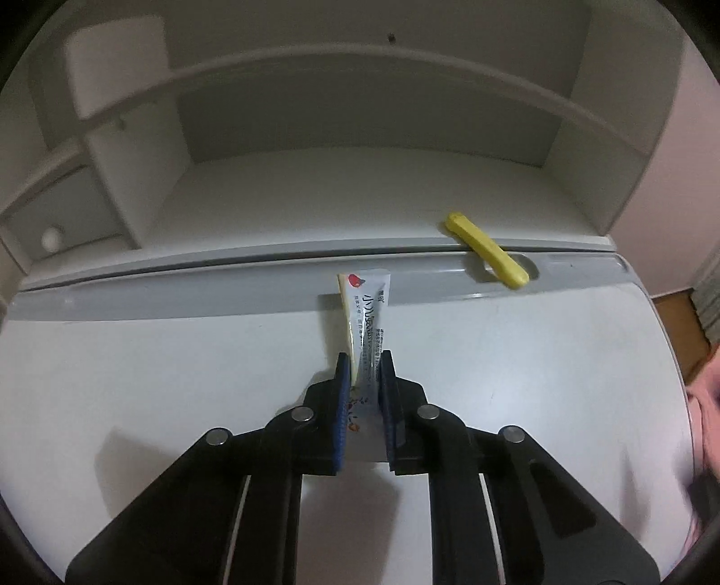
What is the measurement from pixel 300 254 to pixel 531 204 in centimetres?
24.4

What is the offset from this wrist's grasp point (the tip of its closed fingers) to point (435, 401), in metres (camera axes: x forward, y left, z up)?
(0.000, -0.038, -0.021)

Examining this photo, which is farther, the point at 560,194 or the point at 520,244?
the point at 560,194

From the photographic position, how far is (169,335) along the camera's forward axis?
141 millimetres

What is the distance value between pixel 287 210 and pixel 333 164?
0.088 m

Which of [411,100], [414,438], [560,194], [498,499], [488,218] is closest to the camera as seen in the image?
[498,499]

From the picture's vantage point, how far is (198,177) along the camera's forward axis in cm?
24.6

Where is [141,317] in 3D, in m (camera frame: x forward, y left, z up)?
(0.146, 0.151, -0.018)

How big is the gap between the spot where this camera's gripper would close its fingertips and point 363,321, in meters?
0.021

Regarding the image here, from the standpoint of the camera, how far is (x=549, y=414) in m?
0.123

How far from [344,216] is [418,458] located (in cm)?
18.0

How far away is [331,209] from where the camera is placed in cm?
21.4

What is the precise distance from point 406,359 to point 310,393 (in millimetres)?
65

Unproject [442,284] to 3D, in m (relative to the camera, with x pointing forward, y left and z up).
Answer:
(0.176, -0.053, 0.005)

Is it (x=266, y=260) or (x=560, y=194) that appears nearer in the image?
(x=266, y=260)

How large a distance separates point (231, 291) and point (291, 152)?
7.55 inches

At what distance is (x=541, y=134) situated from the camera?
27.0 centimetres

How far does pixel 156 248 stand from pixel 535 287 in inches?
11.89

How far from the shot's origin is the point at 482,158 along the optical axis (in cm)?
29.9

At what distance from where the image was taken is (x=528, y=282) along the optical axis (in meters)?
0.180

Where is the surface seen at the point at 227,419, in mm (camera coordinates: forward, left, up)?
(118, 68, -64)

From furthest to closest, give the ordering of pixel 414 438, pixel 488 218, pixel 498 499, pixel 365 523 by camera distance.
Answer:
pixel 488 218, pixel 365 523, pixel 414 438, pixel 498 499

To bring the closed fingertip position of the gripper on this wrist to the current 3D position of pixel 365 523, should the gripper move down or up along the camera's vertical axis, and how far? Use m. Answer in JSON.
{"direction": "down", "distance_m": 0.070}

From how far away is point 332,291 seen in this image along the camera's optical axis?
167 mm

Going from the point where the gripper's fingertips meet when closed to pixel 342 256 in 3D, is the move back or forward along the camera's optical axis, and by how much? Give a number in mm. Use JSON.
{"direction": "forward", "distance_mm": 54}

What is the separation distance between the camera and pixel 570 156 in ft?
0.831

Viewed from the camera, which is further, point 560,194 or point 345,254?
point 560,194
